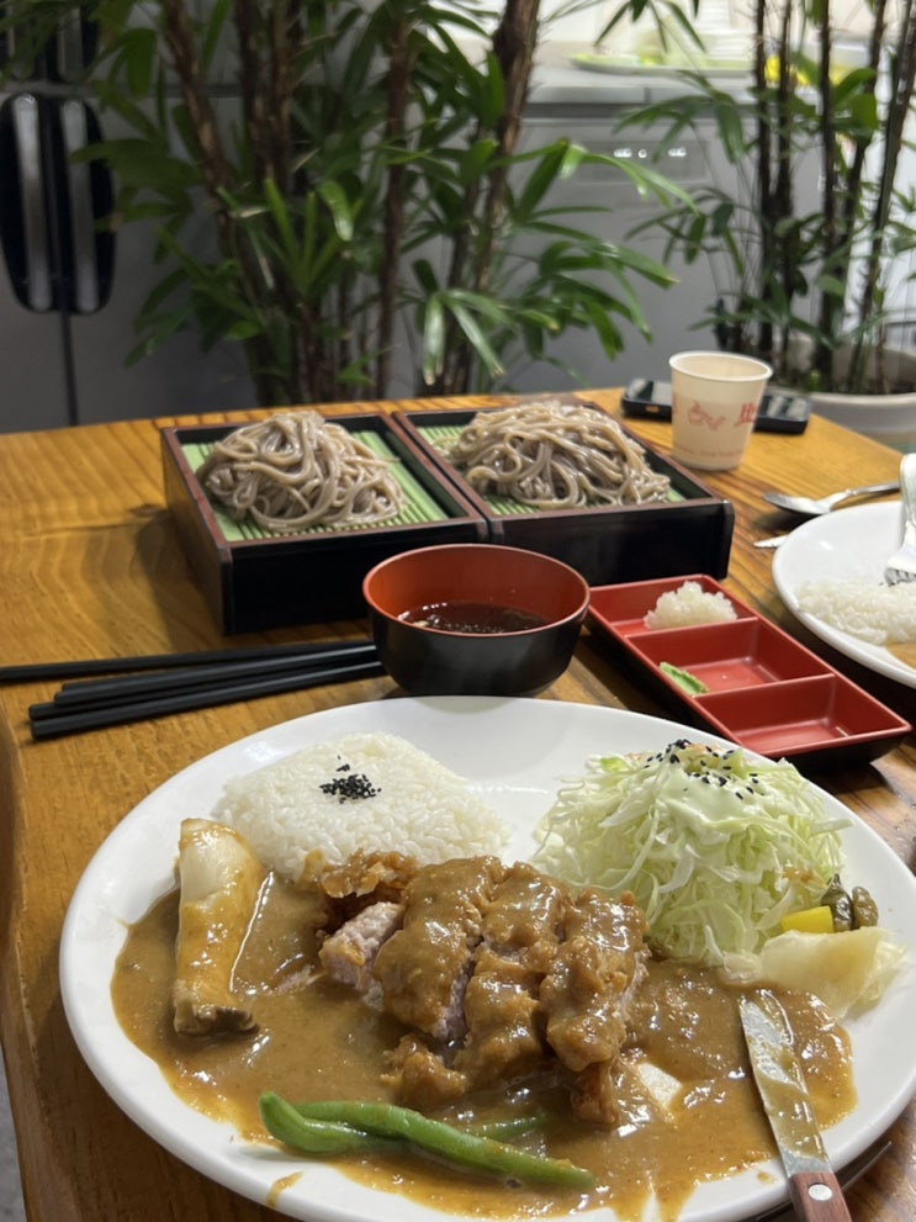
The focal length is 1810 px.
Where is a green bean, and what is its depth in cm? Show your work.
Position in the image: (413, 1136)
Endpoints: (260, 1106), (593, 1178)
Size in pixels = sqrt((593 - 260)^2 + (1178 - 1106)^2) = 341 px
Real size ≈ 11.2 cm
Depth = focal length * real size / size in pixels = 1810 * 11.2 / 341 = 59.4 cm
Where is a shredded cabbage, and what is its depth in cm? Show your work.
Position in the image: (694, 844)
Endpoints: (544, 819), (840, 868)
Size in pixels = sqrt((840 - 544)^2 + (868 - 819)^2) = 300 px
Real size ≈ 11.8 cm
Depth = focal length * real size / size in pixels = 1810 * 11.8 / 300 = 71.2 cm
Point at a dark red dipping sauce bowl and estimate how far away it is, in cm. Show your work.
Position in the image: (474, 619)
Endpoints: (370, 617), (582, 619)
Size in pixels = sqrt((582 - 370)^2 + (619 - 617)^2) = 212 px
Real size ≈ 10.0 cm
Depth = focal length * real size / size in pixels = 1810 * 10.0 / 212 = 85.4 cm
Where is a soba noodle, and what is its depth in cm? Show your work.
Position in the image: (555, 456)
Endpoints: (454, 444), (666, 476)
Size in pixels = sqrt((666 - 454)^2 + (476 - 444)^2) = 214 px
Real size ≈ 11.9 cm
Depth = focal length * real size / size in pixels = 1810 * 11.9 / 214 = 100.6 cm
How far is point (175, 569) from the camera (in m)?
0.968
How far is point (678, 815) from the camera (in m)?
0.717
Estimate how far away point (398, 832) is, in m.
0.729
